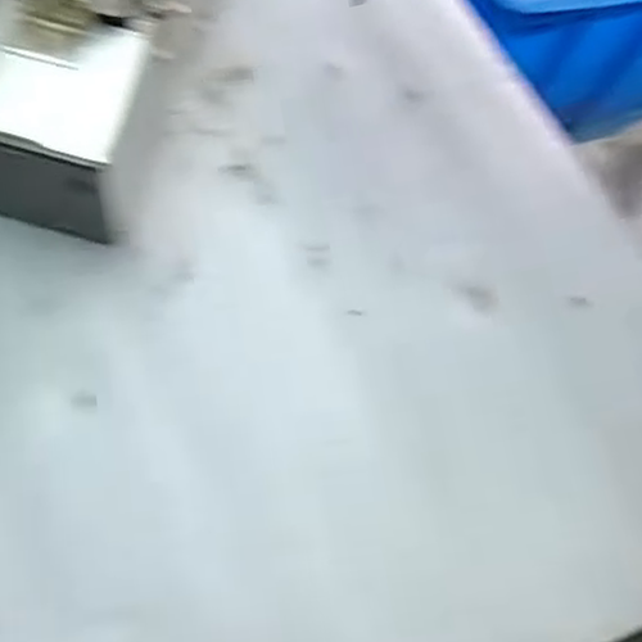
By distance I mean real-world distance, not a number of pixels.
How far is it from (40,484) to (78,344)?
1.91 inches

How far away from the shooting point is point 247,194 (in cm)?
36.8

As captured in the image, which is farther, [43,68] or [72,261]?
[72,261]

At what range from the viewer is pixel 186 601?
0.33 meters

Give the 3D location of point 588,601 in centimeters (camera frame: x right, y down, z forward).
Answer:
(8.2, 8.5, 34.0)

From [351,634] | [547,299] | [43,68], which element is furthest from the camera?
[547,299]

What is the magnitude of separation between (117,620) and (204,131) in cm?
17.6

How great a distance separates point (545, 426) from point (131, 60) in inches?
7.32

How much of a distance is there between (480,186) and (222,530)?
15.9cm

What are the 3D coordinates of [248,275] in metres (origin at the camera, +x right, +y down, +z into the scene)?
(-0.027, -0.017, 0.360)

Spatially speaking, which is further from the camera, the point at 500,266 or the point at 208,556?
the point at 500,266

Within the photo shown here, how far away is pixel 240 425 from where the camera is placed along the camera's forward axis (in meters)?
0.34

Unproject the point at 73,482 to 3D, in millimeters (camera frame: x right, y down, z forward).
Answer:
(-83, 54, 331)

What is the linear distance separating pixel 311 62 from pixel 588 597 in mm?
214

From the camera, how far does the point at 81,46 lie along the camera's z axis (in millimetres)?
299

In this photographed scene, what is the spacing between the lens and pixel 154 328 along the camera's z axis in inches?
13.78

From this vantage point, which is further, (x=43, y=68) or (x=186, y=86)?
(x=186, y=86)

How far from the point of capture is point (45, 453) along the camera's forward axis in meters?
0.33

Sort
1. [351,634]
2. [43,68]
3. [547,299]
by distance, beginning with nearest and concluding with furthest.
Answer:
[43,68], [351,634], [547,299]

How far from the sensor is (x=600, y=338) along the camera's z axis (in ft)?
1.19

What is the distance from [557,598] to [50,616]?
0.526 feet

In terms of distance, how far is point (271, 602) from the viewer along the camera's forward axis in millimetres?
333

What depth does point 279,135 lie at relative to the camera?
37.6cm
